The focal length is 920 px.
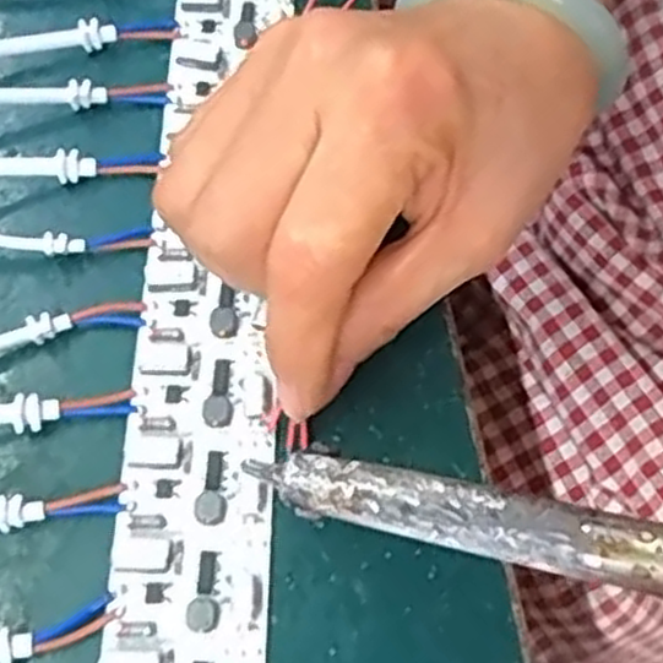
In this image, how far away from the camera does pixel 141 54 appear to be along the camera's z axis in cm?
28.7

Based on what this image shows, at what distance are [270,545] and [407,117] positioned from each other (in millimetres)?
111

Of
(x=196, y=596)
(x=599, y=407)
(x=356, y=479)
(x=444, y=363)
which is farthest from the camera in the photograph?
(x=599, y=407)

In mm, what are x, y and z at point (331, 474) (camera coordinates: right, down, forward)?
(0, 29, 189)

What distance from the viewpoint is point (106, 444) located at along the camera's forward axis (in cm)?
24.0

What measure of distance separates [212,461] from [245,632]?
41mm

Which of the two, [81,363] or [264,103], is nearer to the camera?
[264,103]

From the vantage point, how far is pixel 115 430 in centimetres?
24.1

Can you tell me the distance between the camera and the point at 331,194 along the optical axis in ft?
0.631

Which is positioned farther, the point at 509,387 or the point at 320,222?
the point at 509,387

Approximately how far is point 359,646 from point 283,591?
0.072 ft

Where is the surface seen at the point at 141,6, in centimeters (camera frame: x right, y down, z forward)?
(-6.2, -10.6, 29.3)

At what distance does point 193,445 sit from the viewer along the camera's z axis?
0.240 meters

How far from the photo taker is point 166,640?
22.4 cm

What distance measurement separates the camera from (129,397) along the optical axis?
0.243 meters

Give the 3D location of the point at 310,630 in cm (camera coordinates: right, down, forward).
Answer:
(-0.5, 7.0, 22.6)

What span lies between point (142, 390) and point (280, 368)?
4.6 cm

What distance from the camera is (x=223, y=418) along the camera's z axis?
239 mm

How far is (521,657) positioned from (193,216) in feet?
0.430

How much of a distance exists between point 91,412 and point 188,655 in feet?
0.209

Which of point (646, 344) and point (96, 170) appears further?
point (646, 344)

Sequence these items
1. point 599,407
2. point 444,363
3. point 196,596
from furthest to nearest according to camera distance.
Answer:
point 599,407 → point 444,363 → point 196,596

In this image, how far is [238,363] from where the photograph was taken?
0.811 feet
